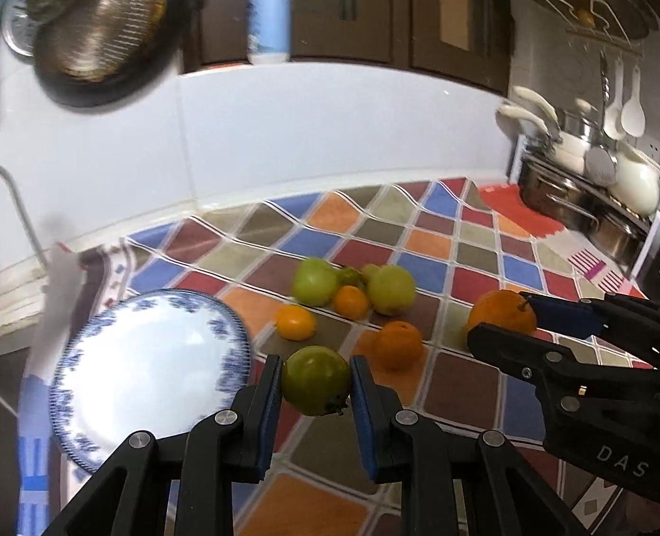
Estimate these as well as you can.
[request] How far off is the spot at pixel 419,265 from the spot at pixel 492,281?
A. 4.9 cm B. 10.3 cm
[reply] B.
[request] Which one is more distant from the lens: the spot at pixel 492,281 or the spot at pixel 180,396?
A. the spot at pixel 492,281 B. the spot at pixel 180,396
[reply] A.
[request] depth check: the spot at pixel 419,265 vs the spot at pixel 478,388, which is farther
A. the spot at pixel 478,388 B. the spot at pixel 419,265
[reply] B.
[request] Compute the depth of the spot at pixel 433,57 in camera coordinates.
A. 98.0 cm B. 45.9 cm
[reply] B.
